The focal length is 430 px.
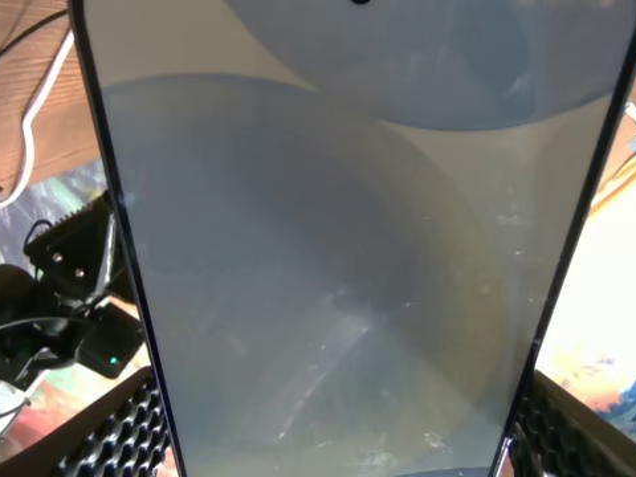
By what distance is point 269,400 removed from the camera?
0.082 meters

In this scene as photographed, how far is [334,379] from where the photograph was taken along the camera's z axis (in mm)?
79

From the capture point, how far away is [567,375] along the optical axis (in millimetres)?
1155

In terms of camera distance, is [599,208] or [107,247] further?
[599,208]

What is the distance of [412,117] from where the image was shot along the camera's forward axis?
0.193 feet

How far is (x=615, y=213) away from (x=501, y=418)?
3.553 ft

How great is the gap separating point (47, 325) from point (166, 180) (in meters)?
0.476

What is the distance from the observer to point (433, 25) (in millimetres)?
54

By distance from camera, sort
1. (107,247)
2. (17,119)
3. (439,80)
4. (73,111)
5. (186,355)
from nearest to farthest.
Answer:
(439,80) < (186,355) < (107,247) < (17,119) < (73,111)

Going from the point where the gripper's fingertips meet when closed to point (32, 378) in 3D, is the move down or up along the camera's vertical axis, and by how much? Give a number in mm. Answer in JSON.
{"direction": "down", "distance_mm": 118}

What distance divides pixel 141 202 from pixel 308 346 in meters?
0.037

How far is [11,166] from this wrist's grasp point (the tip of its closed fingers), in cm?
67.6

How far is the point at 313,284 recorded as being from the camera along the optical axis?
0.071 m

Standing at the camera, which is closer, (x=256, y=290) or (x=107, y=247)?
(x=256, y=290)

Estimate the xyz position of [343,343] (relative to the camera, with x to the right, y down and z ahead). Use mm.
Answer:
(5, 19, 76)

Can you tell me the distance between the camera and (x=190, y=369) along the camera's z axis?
0.079 metres

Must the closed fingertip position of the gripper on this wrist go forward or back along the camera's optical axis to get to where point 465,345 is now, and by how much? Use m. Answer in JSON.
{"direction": "back", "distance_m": 0.019}

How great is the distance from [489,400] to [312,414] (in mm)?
34

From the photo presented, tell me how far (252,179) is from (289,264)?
15mm

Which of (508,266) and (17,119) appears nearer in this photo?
(508,266)

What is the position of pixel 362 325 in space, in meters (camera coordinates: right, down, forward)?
(0.008, 0.015, 0.074)

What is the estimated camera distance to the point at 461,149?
0.199ft

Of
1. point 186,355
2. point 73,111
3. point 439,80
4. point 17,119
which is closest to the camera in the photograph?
point 439,80

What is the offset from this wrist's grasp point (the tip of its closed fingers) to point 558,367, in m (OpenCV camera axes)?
(0.652, 0.317, 1.052)

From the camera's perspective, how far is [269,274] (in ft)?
0.230

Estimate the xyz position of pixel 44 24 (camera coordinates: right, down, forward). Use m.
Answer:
(-0.278, -0.218, 0.440)
